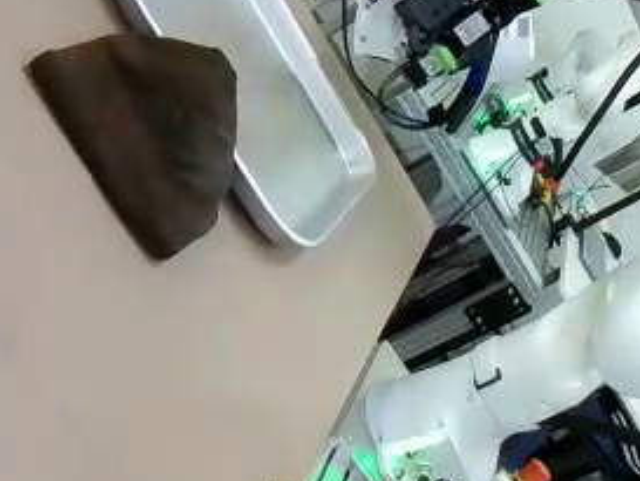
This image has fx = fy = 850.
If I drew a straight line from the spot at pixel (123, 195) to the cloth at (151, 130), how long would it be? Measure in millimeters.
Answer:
71
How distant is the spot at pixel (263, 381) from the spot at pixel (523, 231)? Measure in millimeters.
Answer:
1578
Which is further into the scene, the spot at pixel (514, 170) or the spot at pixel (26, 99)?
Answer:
spot at pixel (514, 170)
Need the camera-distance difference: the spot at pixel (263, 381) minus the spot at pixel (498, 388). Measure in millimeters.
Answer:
-299
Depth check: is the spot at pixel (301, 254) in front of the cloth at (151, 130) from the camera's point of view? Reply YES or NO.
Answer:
NO
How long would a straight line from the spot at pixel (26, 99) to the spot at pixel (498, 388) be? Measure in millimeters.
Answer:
605
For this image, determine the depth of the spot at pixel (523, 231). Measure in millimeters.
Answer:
2093
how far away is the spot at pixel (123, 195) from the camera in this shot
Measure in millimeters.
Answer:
563
